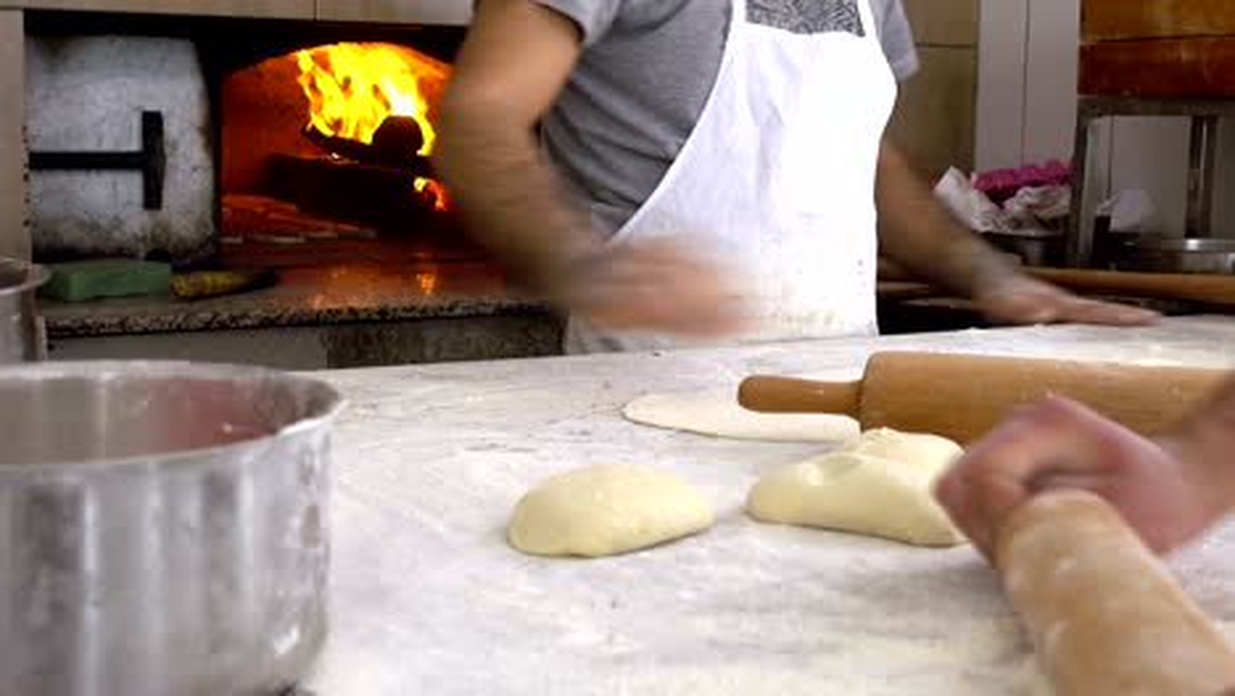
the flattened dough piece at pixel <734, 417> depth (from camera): 206 centimeters
